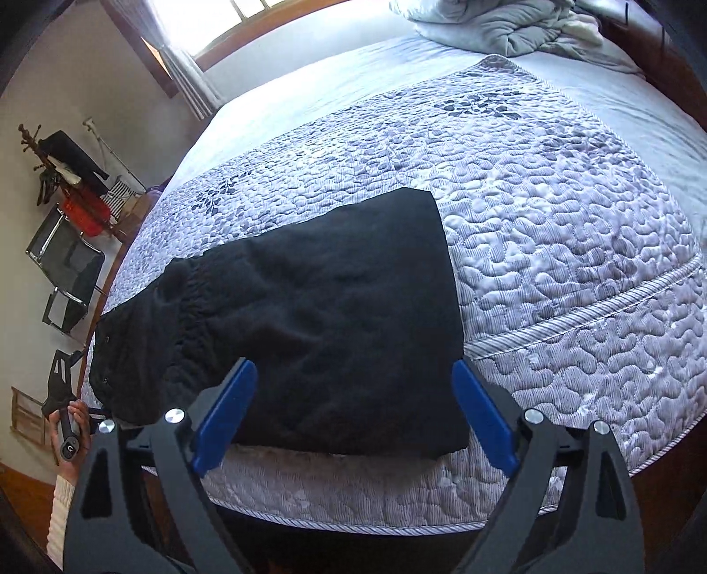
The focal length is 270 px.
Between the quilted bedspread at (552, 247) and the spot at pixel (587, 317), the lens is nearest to the spot at pixel (587, 317).
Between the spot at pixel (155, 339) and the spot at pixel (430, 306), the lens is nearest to the spot at pixel (430, 306).
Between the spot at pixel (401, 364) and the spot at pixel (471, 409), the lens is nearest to the spot at pixel (471, 409).
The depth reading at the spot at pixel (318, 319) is 20.7 cm.
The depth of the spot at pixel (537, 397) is 17.2 cm.
